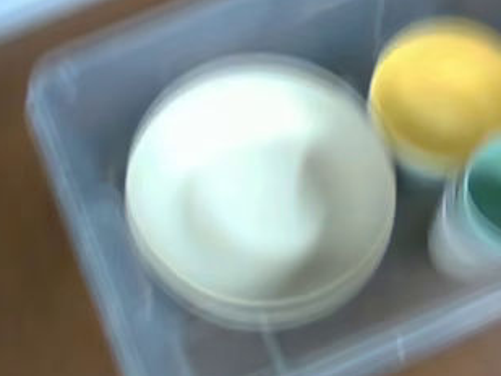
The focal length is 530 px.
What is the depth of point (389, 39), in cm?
49.4
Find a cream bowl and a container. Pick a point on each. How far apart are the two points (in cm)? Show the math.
Cream bowl: pixel (261, 185), depth: about 44.7 cm
Container: pixel (86, 250), depth: about 33.5 cm
Gap in the image plane: about 13.0 cm
Depth gap = 44.7 - 33.5 = 11.2 cm
Distance = sqrt(gap in the image plane^2 + depth gap^2) = sqrt(13.0^2 + 11.2^2) = 17.2 cm
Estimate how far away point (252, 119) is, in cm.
44.5
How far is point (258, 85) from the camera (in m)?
0.428
